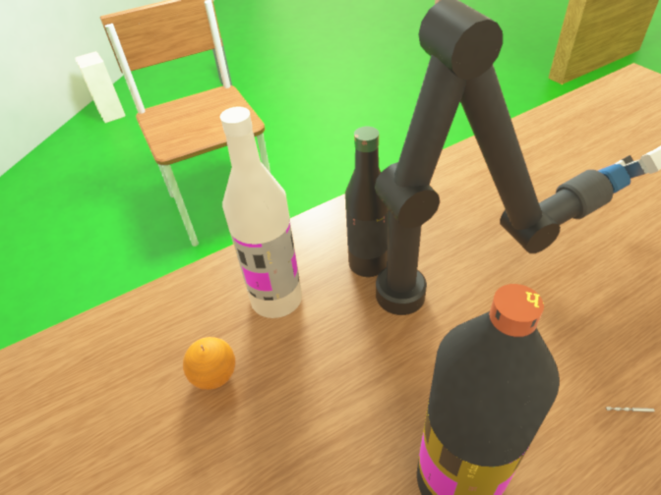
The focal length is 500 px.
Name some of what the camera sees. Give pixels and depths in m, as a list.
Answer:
- bottle [366,208]: 0.642 m

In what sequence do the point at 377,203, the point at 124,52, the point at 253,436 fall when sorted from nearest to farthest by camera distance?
1. the point at 253,436
2. the point at 377,203
3. the point at 124,52

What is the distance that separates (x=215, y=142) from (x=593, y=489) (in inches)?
65.76

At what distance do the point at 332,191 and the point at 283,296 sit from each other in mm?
1723

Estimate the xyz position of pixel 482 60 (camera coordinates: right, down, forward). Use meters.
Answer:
(0.138, -0.170, 0.451)

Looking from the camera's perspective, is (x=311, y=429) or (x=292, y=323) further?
(x=292, y=323)

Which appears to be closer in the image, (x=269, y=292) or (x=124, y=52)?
(x=269, y=292)

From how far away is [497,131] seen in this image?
523 millimetres

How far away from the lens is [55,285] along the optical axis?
80.68 inches

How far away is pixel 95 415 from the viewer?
61.2 centimetres

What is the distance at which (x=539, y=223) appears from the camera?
25.44 inches

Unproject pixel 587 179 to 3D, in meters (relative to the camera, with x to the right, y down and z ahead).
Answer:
(0.350, -0.093, 0.678)

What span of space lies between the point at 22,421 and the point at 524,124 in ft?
3.193

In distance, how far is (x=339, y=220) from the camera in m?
0.830

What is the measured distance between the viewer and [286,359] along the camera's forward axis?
65.0 cm

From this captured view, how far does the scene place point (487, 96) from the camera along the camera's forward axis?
0.489 m

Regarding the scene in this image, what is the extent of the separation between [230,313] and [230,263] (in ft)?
0.322

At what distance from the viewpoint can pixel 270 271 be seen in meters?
0.629
